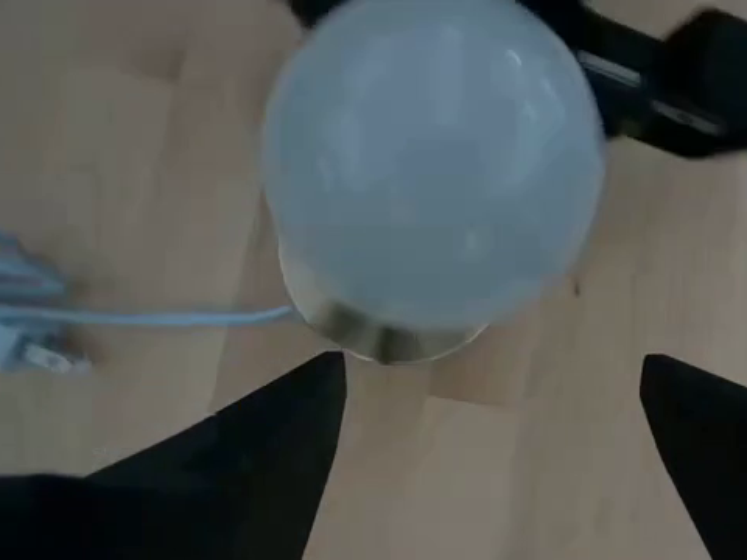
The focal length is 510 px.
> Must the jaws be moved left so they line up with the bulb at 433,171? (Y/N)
Y
